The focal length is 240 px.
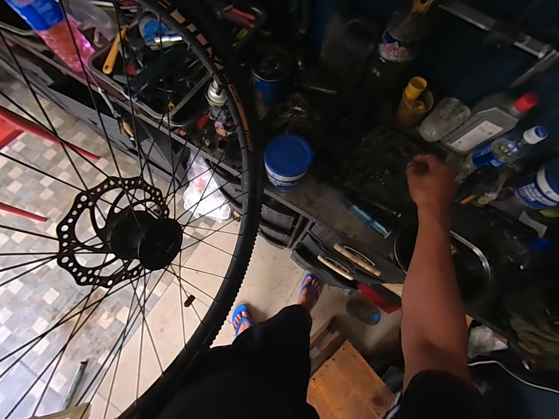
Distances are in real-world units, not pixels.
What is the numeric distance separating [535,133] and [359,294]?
1.028 metres

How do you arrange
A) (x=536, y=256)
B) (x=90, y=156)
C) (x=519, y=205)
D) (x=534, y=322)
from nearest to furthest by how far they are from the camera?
(x=534, y=322) < (x=536, y=256) < (x=519, y=205) < (x=90, y=156)

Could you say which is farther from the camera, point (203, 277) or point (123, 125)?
point (203, 277)

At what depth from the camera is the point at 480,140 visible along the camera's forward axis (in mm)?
568

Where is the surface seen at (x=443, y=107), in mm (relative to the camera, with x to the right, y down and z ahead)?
(406, -252, 587)

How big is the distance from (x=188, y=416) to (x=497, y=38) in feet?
2.488

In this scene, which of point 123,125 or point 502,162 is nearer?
point 502,162

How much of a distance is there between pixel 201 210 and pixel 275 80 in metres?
0.793

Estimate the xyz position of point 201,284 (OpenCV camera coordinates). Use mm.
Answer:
(-459, 441, 1395)

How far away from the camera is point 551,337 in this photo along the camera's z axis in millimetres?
446

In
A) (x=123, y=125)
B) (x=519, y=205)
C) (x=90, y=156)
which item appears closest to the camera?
(x=519, y=205)

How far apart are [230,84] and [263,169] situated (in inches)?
7.61

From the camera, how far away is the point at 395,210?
1.854 feet

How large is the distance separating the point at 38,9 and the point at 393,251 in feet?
3.100

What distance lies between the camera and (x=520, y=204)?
60.3 cm

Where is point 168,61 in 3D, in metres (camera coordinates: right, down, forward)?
(-0.258, -0.345, 0.551)

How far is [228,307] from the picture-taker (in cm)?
54.7

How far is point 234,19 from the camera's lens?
0.588 metres

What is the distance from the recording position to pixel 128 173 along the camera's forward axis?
1.547 metres

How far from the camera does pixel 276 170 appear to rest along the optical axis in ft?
1.679

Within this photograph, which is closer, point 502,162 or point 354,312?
point 502,162

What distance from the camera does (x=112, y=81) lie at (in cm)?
55.9

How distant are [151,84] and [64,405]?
155.2 cm
